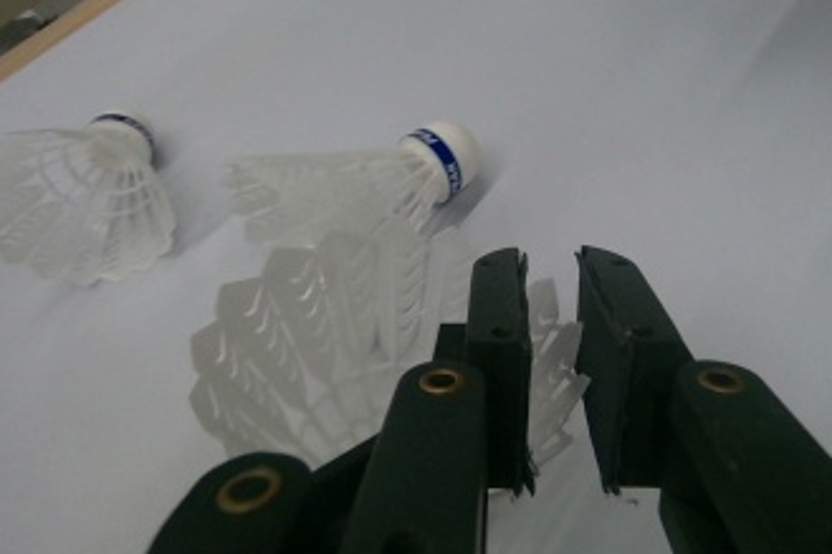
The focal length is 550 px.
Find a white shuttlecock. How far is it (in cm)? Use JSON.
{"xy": [61, 193], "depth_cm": 21.2}
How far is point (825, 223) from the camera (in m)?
0.17
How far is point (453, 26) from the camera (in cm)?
25.7
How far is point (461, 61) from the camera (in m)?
0.24
